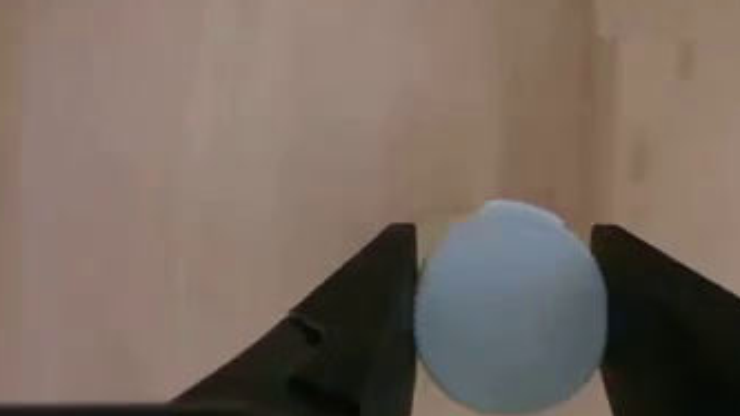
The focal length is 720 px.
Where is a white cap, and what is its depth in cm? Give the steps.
Pixel: (510, 308)
Opposite edges: (508, 201), (508, 414)
Size in pixels = 414 - 201 = 213 px
True size ~ 2.6 cm
Distance from the camera = focal length * true size / size in pixels = 720 * 2.6 / 213 = 8.8 cm
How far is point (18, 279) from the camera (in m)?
0.150
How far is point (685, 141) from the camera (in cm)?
16.3
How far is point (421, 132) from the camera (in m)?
0.159
